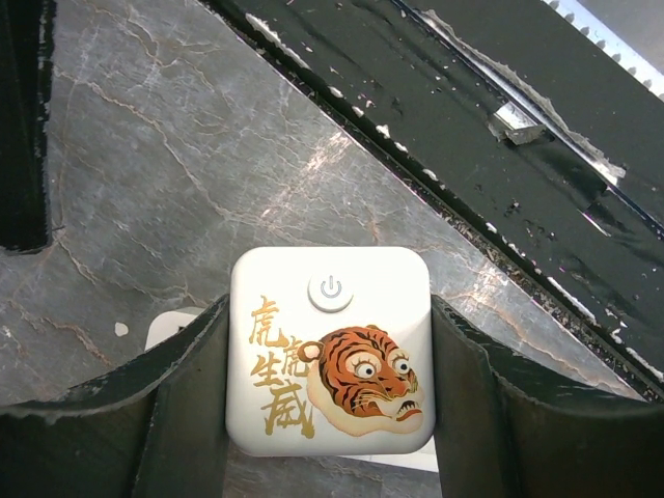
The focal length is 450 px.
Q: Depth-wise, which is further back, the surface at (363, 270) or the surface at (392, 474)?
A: The surface at (392, 474) is deeper.
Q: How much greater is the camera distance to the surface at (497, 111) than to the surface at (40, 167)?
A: Roughly 11.1 cm.
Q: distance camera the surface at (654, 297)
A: Around 22.7 cm.
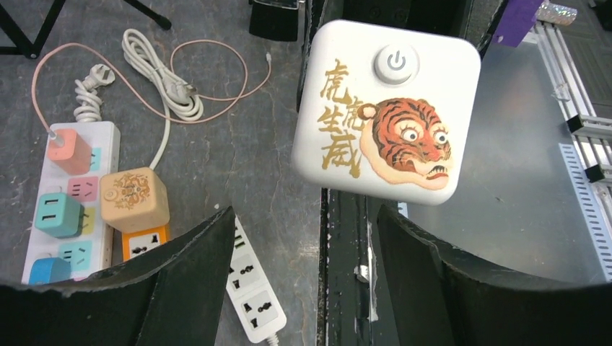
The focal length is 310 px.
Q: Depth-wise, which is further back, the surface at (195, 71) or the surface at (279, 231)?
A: The surface at (195, 71) is deeper.
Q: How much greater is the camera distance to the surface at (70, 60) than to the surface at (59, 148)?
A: Roughly 13.4 cm.
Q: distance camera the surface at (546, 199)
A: Around 55.1 cm.
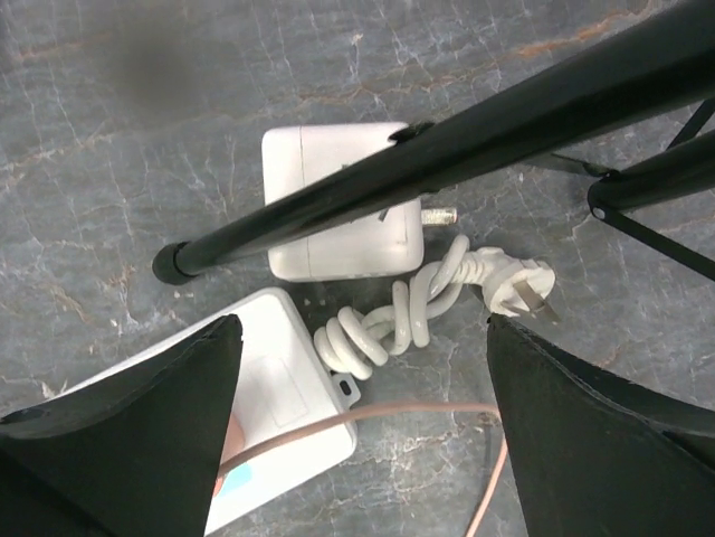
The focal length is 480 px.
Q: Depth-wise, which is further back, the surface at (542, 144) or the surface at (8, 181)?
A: The surface at (8, 181) is deeper.
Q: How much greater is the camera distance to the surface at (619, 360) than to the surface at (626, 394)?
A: Roughly 15.1 cm.
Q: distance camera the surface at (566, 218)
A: Around 23.9 cm.
